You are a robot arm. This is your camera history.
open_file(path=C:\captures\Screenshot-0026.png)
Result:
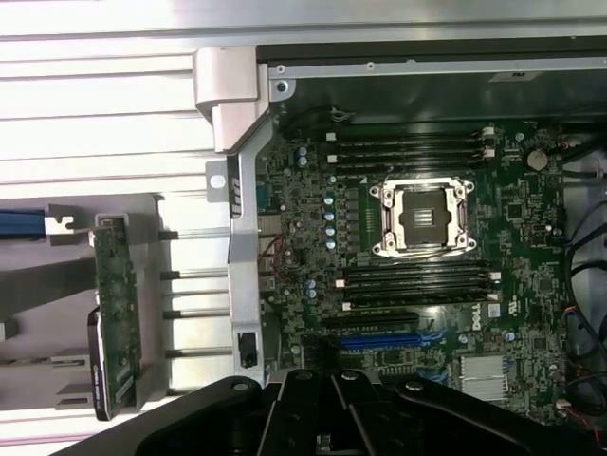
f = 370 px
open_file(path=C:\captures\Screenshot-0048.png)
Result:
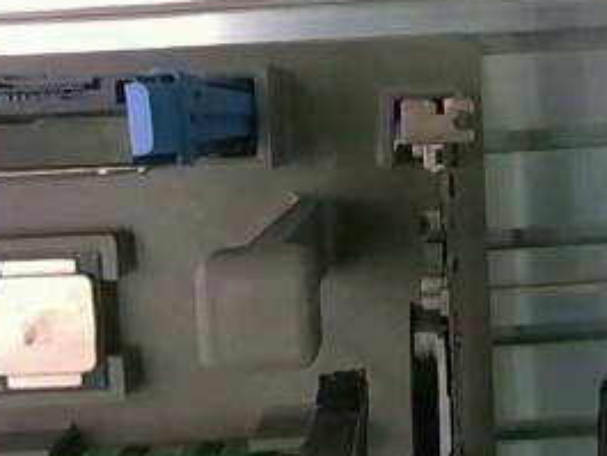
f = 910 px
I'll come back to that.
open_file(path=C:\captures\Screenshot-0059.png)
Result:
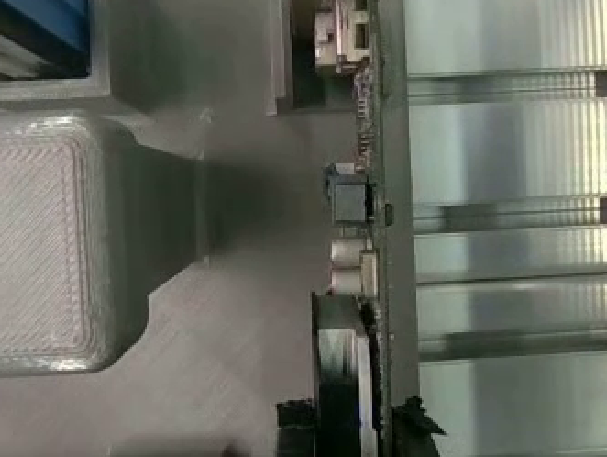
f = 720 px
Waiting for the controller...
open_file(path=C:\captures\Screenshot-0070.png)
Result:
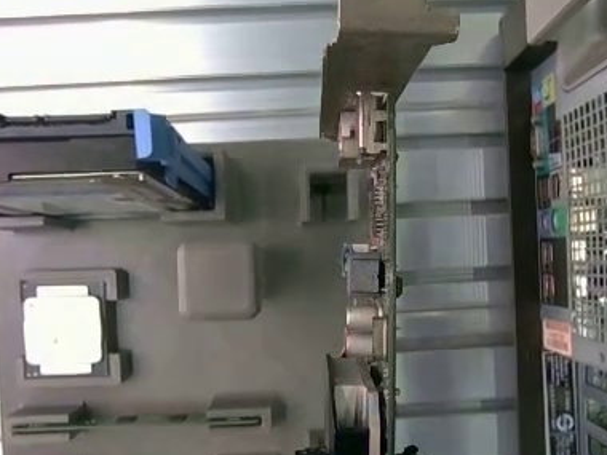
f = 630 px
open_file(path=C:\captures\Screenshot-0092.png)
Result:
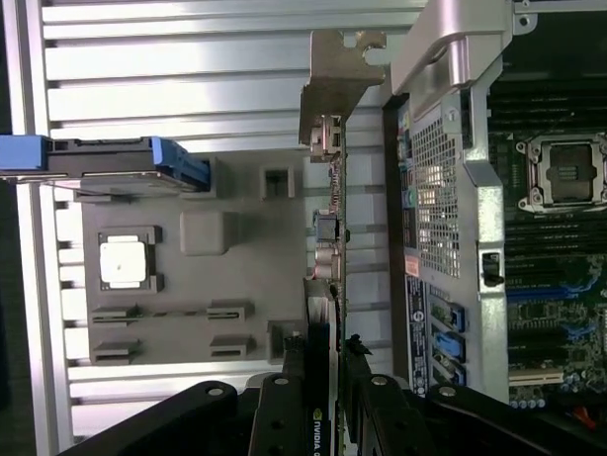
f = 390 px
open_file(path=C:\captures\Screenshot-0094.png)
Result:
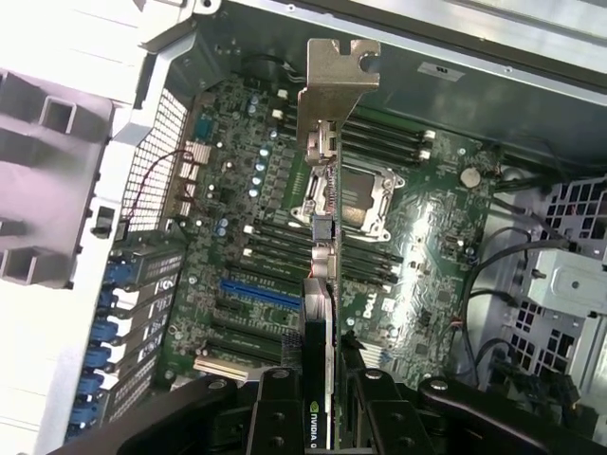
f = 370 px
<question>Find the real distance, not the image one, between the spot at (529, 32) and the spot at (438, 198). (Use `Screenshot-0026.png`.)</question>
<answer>19.1 centimetres.</answer>
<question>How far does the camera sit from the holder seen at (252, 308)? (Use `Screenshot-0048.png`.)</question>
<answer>22.8 centimetres.</answer>
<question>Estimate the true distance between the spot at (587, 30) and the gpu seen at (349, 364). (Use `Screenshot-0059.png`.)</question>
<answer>14.2 centimetres.</answer>
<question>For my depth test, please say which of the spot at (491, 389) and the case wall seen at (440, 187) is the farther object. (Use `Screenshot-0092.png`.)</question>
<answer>The case wall seen at (440, 187).</answer>
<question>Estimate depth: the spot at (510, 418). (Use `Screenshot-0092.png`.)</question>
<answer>8.7 centimetres.</answer>
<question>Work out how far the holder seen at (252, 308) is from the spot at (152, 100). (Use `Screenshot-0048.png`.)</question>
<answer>5.7 centimetres.</answer>
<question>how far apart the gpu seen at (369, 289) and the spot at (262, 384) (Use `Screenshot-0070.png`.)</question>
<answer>23.4 centimetres.</answer>
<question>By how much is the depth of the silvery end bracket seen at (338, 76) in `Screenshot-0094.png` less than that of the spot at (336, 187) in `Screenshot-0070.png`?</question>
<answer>22.3 centimetres.</answer>
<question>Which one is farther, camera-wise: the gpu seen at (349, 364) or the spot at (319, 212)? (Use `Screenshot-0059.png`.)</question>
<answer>The spot at (319, 212).</answer>
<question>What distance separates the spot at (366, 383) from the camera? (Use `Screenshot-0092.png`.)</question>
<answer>10.6 centimetres.</answer>
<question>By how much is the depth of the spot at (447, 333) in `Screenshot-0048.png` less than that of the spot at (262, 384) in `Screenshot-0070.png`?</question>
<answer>7.1 centimetres.</answer>
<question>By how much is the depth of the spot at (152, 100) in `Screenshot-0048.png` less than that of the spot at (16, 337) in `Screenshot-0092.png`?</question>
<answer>103.5 centimetres.</answer>
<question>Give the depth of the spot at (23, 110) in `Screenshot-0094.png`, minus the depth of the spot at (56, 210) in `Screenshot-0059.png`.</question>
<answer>29.5 centimetres.</answer>
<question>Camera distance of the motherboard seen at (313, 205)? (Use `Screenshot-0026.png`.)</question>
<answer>35.5 centimetres.</answer>
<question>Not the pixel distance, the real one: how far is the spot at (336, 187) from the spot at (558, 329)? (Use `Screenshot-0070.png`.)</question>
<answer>14.1 centimetres.</answer>
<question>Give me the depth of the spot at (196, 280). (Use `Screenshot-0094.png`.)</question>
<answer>37.5 centimetres.</answer>
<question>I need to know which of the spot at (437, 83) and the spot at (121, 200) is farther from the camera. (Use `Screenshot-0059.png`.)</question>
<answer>The spot at (437, 83).</answer>
